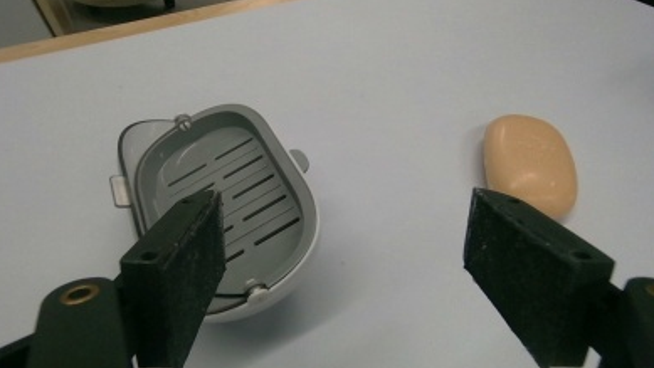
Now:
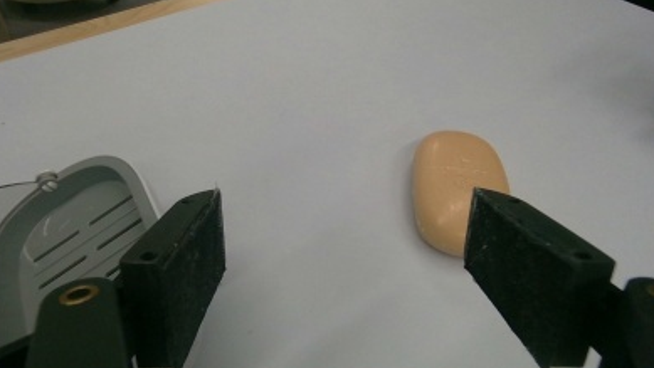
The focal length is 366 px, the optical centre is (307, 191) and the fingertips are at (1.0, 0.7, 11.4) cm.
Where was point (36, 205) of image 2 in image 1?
[172, 140]
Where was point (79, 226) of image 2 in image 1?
[207, 160]
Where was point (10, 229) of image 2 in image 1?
[152, 158]
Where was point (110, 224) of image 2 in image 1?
[232, 160]
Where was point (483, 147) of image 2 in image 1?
[550, 130]
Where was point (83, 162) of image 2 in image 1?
[212, 108]
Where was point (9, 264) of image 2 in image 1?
[149, 185]
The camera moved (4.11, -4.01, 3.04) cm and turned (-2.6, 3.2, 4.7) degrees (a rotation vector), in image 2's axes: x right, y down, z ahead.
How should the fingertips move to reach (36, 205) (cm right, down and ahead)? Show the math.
In image 1: (172, 140)
Lens distortion: small
With the camera's turn undone = (172, 140) rotated by (2.6, -3.2, -4.7) degrees = (143, 134)
Shift in x = 143 - 36 = 107 px
Pixels from centre = 143 - 307 = -164 px
Depth = (focal length * move right - pixels from centre * move ahead) / shift = (366 * 4.11 - (-164) * 3.04) / 107 = (1504.26 - (-498.56)) / 107 = 2002.82 / 107 = 18.7 cm
Right of the camera ~ -14.0 cm
Down from the camera ~ 0.7 cm
From the fingertips = (right, down, depth) - fingertips = (-14.0, 0.7, 18.7) - (1.0, 0.7, 11.4) = (-15.0, 0.0, 7.3) cm
Between the fingers? no
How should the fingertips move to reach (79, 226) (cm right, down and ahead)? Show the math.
In image 1: (207, 160)
Lens distortion: small
With the camera's turn undone = (207, 160) rotated by (2.6, -3.2, -4.7) degrees = (181, 152)
Shift in x = 181 - 79 = 102 px
Pixels from centre = 181 - 307 = -126 px
Depth = (focal length * move right - pixels from centre * move ahead) / shift = (366 * 4.11 - (-126) * 3.04) / 102 = (1504.26 - (-383.04)) / 102 = 1887.3 / 102 = 18.5 cm
Right of the camera ~ -11.7 cm
Down from the camera ~ 1.7 cm
From the fingertips = (right, down, depth) - fingertips = (-11.7, 1.7, 18.5) - (1.0, 0.7, 11.4) = (-12.7, 1.0, 7.1) cm
Between the fingers? no
